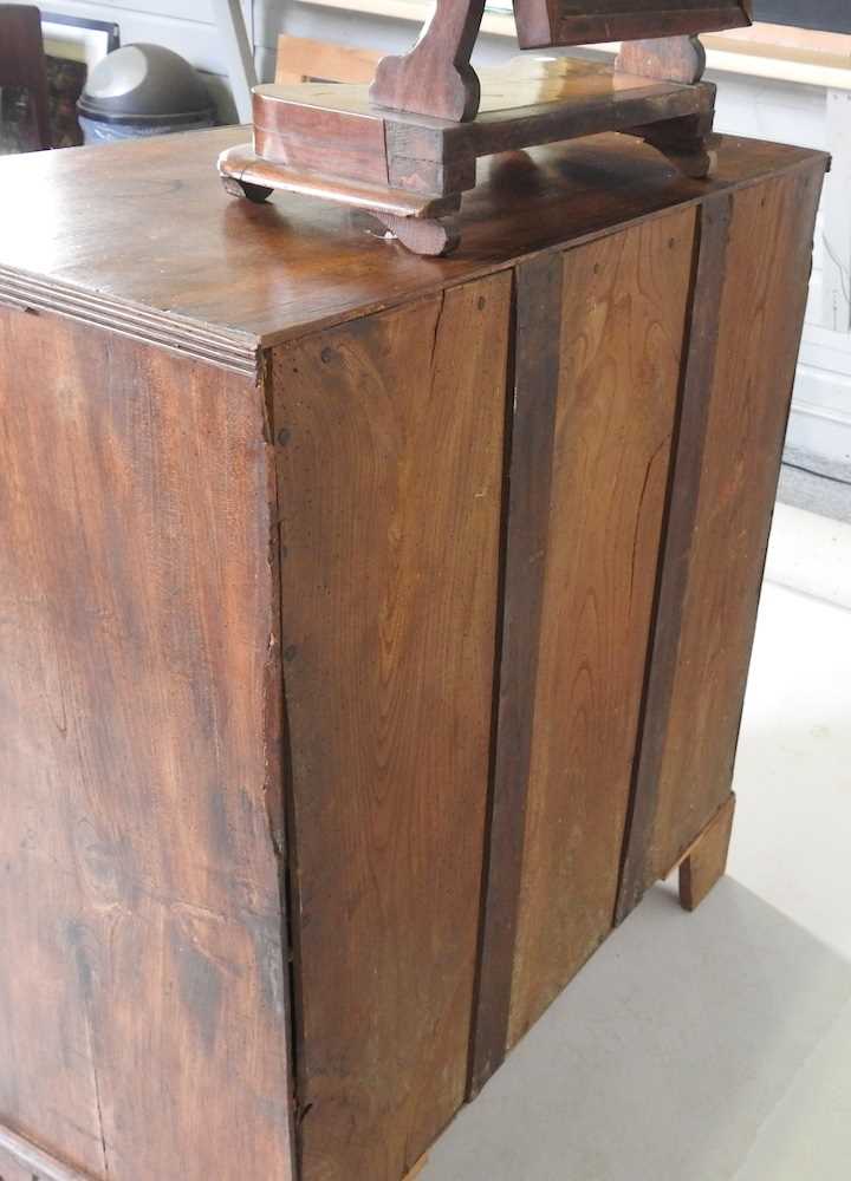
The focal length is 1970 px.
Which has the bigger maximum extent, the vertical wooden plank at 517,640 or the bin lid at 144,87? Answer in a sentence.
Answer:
Setting the vertical wooden plank at 517,640 against the bin lid at 144,87, the bigger one is the vertical wooden plank.
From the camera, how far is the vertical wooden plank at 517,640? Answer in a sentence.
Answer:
Looking through the camera, the vertical wooden plank at 517,640 is about 2.02 metres away.
